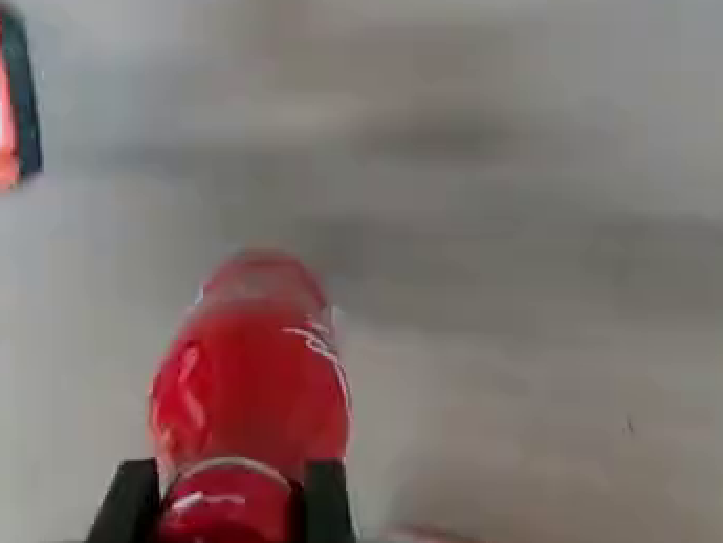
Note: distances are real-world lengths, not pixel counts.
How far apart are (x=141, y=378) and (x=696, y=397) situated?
0.392 metres

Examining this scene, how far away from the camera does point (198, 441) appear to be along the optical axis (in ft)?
0.534

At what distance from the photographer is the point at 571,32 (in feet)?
1.360

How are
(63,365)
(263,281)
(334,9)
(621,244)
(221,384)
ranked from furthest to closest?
(63,365), (334,9), (621,244), (263,281), (221,384)

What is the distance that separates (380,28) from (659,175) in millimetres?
169

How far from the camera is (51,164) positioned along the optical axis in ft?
2.003

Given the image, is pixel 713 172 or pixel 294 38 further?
pixel 294 38

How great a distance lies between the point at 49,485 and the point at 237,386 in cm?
63.0

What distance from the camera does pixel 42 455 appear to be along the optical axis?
71.8 cm

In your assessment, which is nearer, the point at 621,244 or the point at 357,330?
the point at 621,244

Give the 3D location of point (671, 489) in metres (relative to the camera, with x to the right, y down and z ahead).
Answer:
(0.166, 0.117, 0.465)

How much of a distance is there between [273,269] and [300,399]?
0.223 ft

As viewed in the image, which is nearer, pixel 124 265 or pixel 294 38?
pixel 294 38

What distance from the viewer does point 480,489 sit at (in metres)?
0.520

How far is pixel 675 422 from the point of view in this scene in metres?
0.453

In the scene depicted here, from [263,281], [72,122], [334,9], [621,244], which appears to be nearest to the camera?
[263,281]

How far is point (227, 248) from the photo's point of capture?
1.820 feet

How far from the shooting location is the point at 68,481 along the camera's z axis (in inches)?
27.98

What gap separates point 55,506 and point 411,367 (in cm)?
40.6

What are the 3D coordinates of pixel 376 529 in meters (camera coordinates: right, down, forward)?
(0.008, 0.174, 0.566)

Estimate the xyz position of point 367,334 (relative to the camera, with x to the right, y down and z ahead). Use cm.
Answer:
(0.3, 3.9, 52.3)

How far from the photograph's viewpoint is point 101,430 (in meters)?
0.670

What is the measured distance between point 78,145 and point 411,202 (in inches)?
10.65
